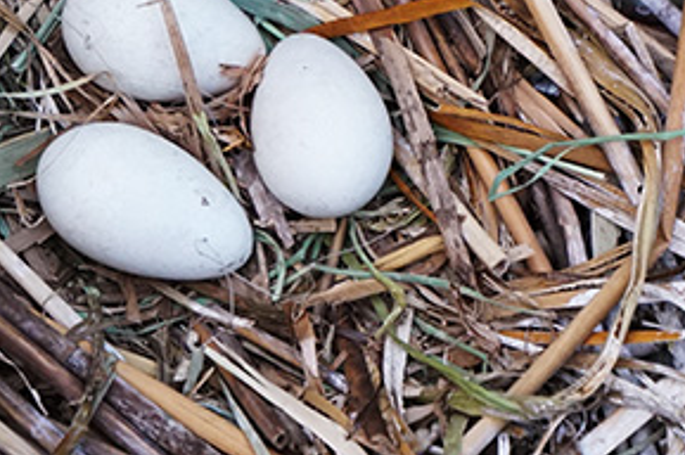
Measured point to point, the surface at column 347, row 20 and the white egg at column 141, row 204 are 7.3cm apart.
Seen from the camera, the surface at column 55, row 453 lies at a depth of 34.1cm.
Along the camera's viewing axis, the white egg at column 141, row 204 is 36.2cm out.
The depth of the surface at column 39, row 311 is 37.4cm.
The distance separating the surface at column 250, row 427 and the surface at column 55, row 453 is roughly 4.8cm.
The surface at column 347, row 20 sits 39.4cm from the camera.
